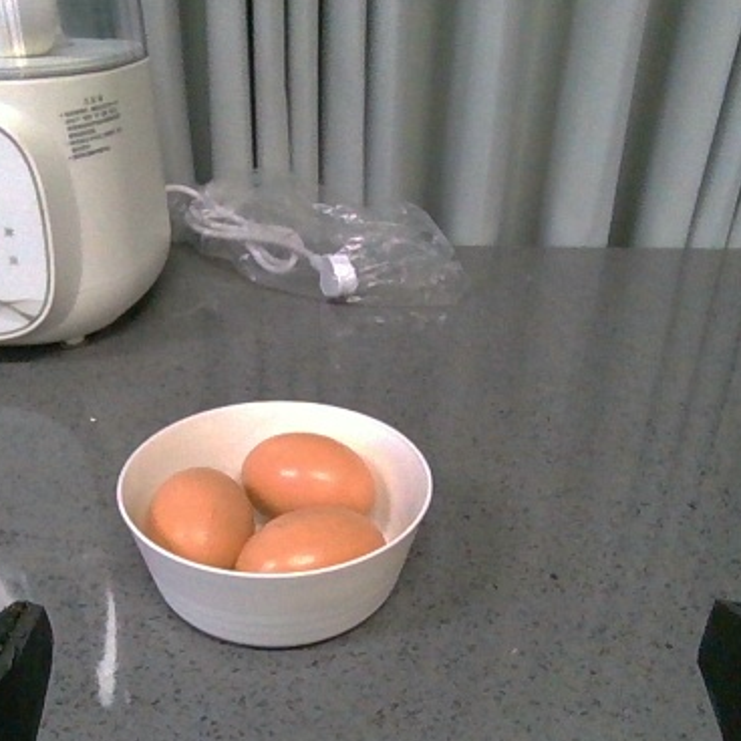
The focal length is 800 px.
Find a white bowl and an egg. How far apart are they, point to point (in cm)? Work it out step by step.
White bowl: pixel (238, 607), depth ≈ 27.0 cm
Egg: pixel (315, 536), depth ≈ 27.9 cm
Offset in the image plane ≈ 3.5 cm
Depth offset = 27.9 − 27.0 = 0.9 cm
Total distance = √(offset in the image plane² + depth offset²) = √(3.5² + 0.9²) = 3.6 cm
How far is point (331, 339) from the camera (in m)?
0.543
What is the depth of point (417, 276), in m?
0.595
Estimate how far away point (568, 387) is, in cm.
47.5
